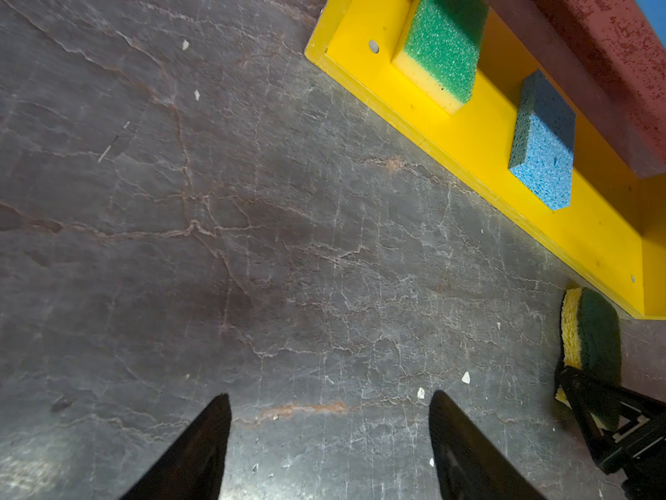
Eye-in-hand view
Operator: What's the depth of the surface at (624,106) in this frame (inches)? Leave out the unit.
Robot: 18.6
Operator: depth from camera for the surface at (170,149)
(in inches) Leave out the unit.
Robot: 6.0
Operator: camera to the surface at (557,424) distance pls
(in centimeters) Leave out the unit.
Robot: 27.1
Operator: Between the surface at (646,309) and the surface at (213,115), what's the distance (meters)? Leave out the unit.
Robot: 0.536
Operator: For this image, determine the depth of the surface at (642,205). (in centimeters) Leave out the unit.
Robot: 41.2
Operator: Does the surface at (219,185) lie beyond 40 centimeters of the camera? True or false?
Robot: false
